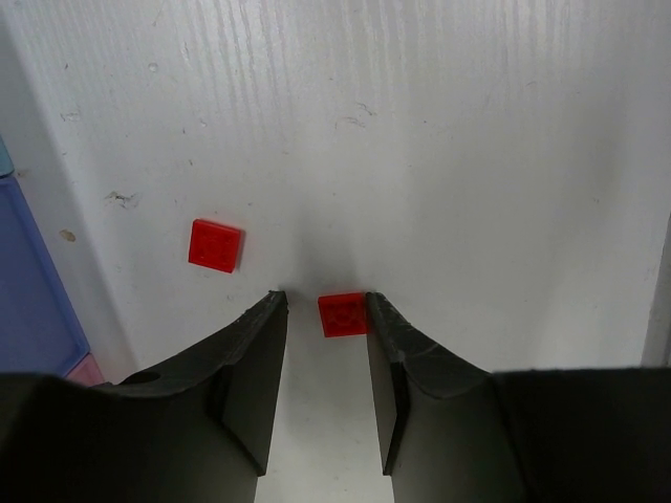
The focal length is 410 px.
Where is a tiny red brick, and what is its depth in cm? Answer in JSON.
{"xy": [215, 241], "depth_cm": 14.0}
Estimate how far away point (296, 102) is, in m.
0.12
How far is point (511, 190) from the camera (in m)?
0.13
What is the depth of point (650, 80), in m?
0.12
